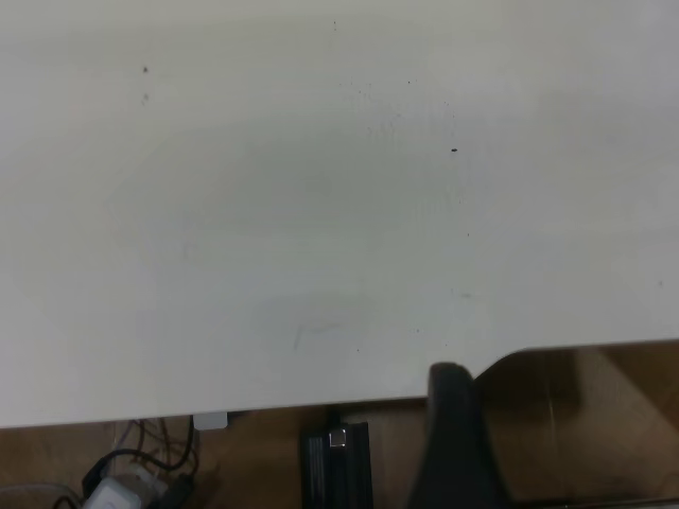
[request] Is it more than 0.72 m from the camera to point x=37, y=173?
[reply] nope
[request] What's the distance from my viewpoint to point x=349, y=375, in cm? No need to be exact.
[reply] 39
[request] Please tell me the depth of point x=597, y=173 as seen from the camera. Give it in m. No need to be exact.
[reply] 0.42
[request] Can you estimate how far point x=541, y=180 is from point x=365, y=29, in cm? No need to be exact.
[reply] 15
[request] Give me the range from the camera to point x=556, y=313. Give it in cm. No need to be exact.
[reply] 41
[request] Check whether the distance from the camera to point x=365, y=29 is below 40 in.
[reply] yep
